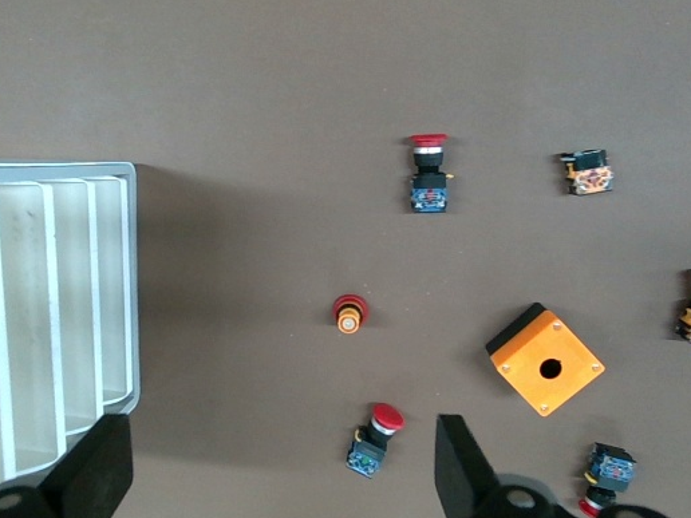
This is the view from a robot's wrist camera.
The spot at pixel 269,416 — depth?
Answer: 61.0 cm
Give the 3D distance separating the spot at pixel 355,166 and the spot at pixel 44,506.
Answer: 47.3 cm
Could you estimate how far the spot at pixel 44,506 is from the camera?
Answer: 10.7 cm
